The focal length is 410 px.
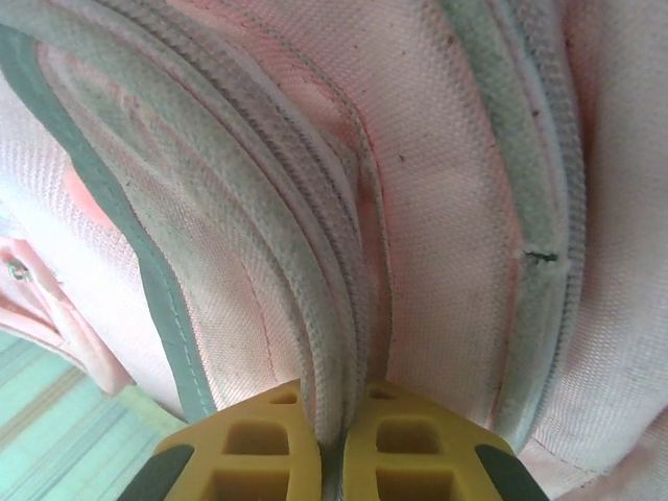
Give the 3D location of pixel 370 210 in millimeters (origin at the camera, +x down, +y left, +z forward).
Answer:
(-8, -7, 79)

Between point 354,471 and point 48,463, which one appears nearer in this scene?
point 354,471

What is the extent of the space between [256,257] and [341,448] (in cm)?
3.7

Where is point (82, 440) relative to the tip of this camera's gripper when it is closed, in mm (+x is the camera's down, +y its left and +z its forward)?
(294, 436, 600)

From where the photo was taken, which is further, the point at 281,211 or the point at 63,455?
the point at 63,455

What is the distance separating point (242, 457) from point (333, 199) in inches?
1.71

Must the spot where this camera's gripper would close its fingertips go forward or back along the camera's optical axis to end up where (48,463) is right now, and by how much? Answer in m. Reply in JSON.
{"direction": "forward", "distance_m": 0.567}

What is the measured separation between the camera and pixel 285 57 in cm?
6.9

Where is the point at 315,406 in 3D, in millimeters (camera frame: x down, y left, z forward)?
(28, 4, 73)

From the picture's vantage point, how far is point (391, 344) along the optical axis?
9.3 centimetres

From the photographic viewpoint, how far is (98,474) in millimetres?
685

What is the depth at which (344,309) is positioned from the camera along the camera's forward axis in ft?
0.241

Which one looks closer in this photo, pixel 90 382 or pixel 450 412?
pixel 450 412

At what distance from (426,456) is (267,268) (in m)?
0.039

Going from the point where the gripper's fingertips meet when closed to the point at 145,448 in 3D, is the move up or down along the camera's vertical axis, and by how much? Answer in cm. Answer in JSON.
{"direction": "down", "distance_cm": 32.5}

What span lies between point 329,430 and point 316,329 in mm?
19

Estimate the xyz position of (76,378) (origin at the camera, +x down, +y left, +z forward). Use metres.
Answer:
(0.233, 0.468, 0.728)

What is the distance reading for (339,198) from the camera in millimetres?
73

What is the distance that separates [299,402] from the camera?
0.079 meters

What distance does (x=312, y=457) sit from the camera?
2.37 inches

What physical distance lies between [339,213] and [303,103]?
20 millimetres

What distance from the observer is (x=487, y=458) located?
60 millimetres

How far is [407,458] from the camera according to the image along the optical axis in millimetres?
60

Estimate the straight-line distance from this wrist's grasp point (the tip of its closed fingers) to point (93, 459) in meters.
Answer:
0.796

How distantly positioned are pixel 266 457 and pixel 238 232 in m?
0.036
